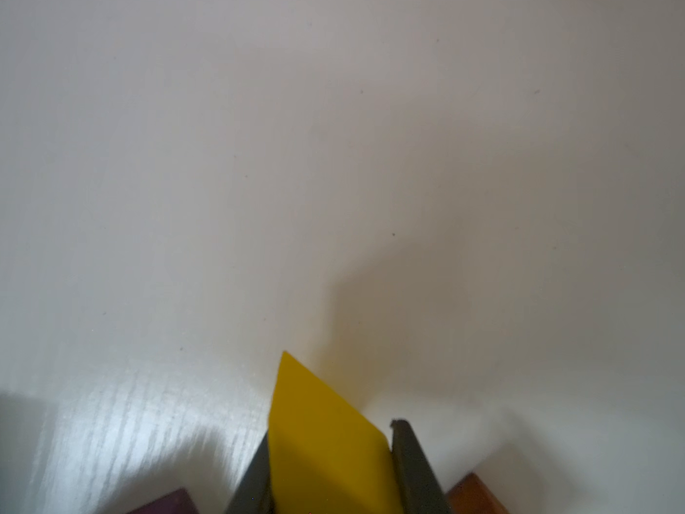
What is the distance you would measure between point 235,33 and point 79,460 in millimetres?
139

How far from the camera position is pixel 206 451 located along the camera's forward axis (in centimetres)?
11.2

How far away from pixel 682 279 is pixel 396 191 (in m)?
0.114

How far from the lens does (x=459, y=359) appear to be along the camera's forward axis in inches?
4.69

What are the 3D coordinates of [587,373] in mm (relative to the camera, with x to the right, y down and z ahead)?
(91, 41, 125)

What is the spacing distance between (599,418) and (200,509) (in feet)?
0.492

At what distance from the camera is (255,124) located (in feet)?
0.344

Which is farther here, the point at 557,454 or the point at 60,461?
the point at 557,454

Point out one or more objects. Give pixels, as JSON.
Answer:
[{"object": "yellow wedge", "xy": [325, 457]}]

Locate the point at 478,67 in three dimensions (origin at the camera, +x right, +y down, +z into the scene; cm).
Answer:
(4.6, -6.0, 11.2)

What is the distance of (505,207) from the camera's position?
0.383ft

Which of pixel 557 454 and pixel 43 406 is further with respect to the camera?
pixel 557 454

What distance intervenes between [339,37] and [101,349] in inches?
4.79

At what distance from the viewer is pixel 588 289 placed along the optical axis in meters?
0.122

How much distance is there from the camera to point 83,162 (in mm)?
99

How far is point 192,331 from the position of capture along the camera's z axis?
0.352 ft

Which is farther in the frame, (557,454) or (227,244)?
(557,454)

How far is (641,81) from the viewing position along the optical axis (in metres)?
0.119
